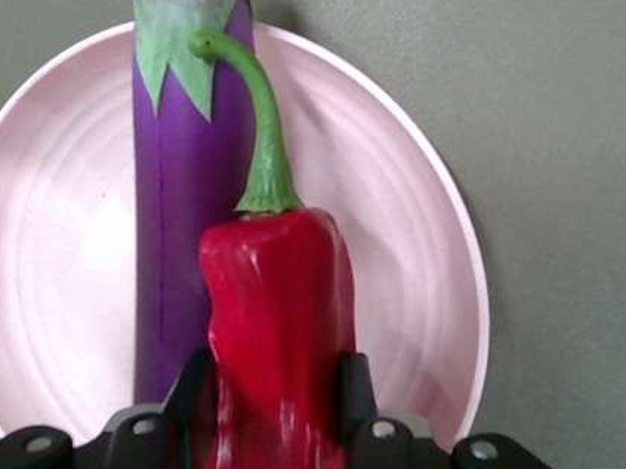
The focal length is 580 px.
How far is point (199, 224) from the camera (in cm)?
15.7
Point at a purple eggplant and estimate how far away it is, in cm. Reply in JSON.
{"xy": [193, 113], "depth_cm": 15.4}
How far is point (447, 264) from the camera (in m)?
0.184
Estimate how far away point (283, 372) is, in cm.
14.0
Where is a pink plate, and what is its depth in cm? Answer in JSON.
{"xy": [45, 219], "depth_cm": 22.7}
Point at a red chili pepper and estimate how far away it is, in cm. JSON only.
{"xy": [274, 265], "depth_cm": 13.9}
